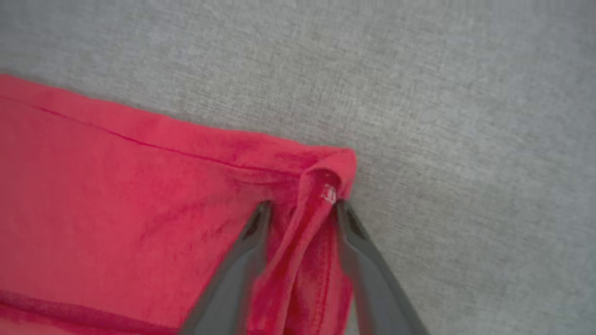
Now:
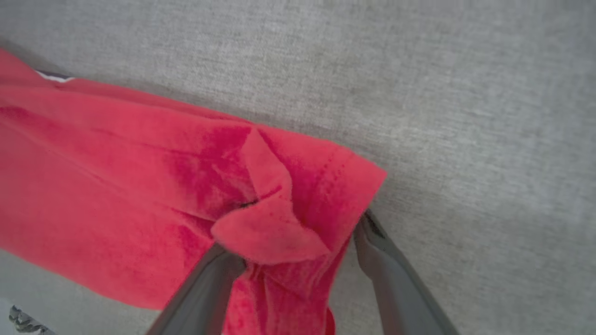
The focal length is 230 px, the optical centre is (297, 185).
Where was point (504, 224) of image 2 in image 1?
out of view
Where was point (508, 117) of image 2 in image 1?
out of view
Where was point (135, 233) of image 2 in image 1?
out of view
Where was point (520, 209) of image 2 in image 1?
out of view
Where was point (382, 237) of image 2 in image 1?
on the gripper
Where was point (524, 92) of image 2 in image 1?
out of view
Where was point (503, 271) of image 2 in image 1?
out of view
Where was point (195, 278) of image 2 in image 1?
on the gripper
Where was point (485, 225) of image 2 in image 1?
out of view
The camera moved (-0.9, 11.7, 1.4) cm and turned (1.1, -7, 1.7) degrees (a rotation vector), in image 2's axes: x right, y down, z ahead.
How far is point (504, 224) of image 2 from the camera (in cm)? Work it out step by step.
Same point in image 1: out of view, so can't triangulate
Depth by eye ≈ 8.2 cm
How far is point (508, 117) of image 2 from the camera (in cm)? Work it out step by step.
Same point in image 1: out of view, so can't triangulate
Depth by eye ≈ 7.9 cm
